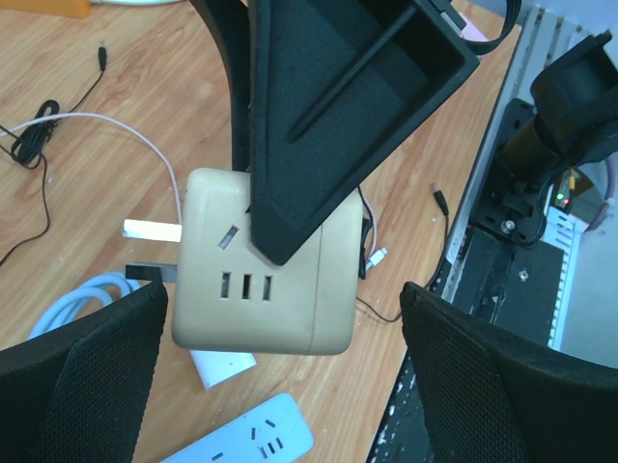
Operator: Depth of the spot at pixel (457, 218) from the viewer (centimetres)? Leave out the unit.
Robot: 44.0
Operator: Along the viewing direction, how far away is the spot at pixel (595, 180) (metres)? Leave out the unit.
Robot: 0.506
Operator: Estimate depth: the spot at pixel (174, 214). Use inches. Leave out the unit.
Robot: 14.6
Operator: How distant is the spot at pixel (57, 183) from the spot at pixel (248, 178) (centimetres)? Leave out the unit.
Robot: 31.4
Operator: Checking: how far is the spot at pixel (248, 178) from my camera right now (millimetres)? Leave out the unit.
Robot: 125
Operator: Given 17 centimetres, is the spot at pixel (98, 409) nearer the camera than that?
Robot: yes
